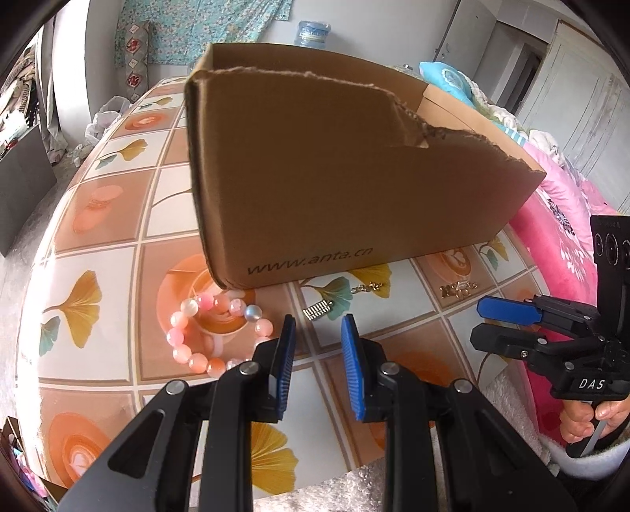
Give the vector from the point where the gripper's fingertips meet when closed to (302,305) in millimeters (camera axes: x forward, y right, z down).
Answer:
(8, -7, -12)

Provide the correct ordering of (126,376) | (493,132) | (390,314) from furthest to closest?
(493,132) > (390,314) > (126,376)

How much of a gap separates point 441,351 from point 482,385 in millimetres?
48

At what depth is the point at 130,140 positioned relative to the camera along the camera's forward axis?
0.201 meters

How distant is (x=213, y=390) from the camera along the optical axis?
2.78 inches

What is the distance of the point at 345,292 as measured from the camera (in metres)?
0.150

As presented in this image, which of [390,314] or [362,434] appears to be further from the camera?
[390,314]

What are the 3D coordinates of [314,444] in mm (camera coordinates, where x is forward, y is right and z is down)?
(94, -1, 88)

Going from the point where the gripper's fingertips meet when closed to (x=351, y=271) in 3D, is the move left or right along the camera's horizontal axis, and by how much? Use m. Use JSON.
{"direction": "right", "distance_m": 0.024}

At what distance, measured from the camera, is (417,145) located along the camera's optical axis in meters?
0.079

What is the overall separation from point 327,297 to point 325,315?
1.2 centimetres

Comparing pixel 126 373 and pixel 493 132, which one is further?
pixel 493 132

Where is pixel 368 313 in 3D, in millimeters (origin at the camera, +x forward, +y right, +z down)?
(145, 33, 30)

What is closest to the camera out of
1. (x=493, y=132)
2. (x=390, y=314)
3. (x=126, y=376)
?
(x=126, y=376)

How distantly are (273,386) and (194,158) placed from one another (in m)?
0.077

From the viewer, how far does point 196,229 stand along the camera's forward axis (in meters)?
0.153

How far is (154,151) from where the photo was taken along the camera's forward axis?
19.6 centimetres

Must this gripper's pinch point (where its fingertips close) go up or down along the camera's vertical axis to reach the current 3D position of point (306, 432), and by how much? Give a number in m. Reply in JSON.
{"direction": "down", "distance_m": 0.047}

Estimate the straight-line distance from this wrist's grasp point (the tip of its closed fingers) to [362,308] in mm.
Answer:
34

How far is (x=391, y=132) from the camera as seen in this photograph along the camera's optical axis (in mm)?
73

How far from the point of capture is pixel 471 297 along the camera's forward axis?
0.574 ft

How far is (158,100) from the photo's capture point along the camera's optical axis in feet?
0.940

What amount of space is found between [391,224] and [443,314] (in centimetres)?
8.3

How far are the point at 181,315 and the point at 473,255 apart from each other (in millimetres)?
255

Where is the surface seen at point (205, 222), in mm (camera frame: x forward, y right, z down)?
(84, -42, -16)

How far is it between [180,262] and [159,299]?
0.028 meters

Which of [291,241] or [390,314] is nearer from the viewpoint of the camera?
[291,241]
